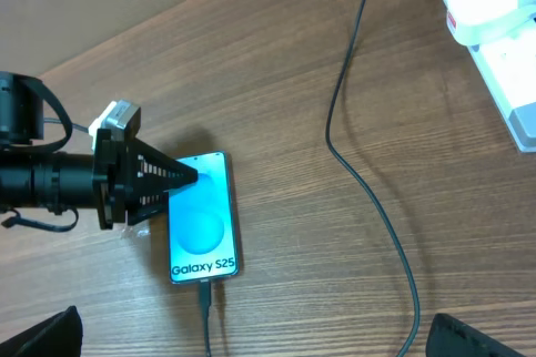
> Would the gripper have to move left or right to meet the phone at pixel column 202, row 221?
left
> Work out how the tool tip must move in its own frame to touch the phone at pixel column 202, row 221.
left: 2.2 inches, then down: 4.2 inches, then forward: 10.3 inches
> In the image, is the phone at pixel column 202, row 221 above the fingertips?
yes
